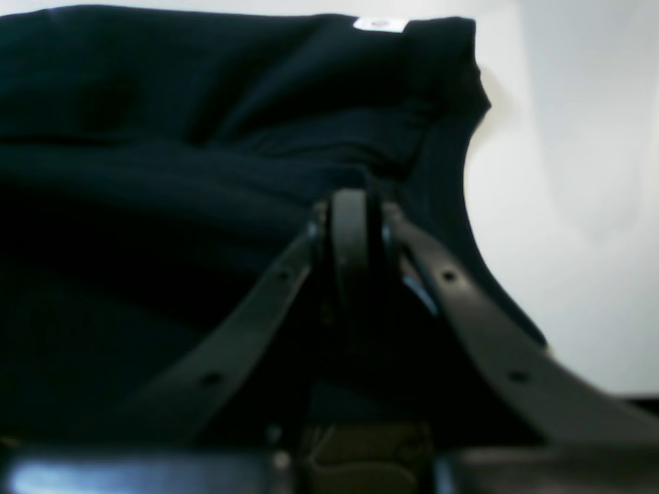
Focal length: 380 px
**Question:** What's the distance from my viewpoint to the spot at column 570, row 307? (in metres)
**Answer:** around 0.204 m

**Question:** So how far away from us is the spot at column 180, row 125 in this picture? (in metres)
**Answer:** around 0.229 m

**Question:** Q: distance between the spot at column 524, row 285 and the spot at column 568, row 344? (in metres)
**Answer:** around 0.040 m

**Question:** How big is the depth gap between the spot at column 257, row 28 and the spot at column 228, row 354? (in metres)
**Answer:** around 0.171 m

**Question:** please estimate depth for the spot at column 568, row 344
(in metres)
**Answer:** around 0.198 m

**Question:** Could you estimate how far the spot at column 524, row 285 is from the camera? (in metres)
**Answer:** around 0.208 m

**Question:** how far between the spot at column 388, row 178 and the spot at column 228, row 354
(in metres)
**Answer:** around 0.165 m

